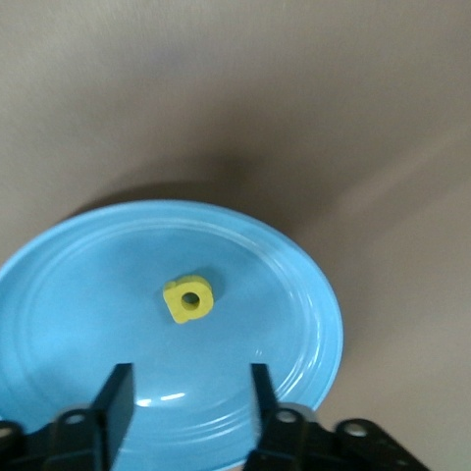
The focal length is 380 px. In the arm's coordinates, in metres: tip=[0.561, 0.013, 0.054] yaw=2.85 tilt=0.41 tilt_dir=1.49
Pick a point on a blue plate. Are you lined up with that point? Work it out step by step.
Blue plate: at (55, 294)
Where the gripper would land: (187, 318)
Gap right in the image ≈ -0.067 m
Gap up in the image ≈ 0.017 m
Image right, in the arm's axes = (cos(yaw), sin(yaw)) = (cos(2.85), sin(2.85)) = (-0.958, 0.287)
Image up, in the arm's axes = (-sin(yaw), cos(yaw)) = (-0.287, -0.958)
Move = gap right * image right + gap up * image up = -0.067 * (-0.958, 0.287) + 0.017 * (-0.287, -0.958) = (0.059, -0.036) m
Target = tip + move = (0.561, 0.013) + (0.059, -0.036) = (0.620, -0.023) m
Distance to move = sqrt(0.059^2 + (-0.036)^2) = 0.069 m
Lined up (within 0.02 m)? 0.069 >= 0.02, so no
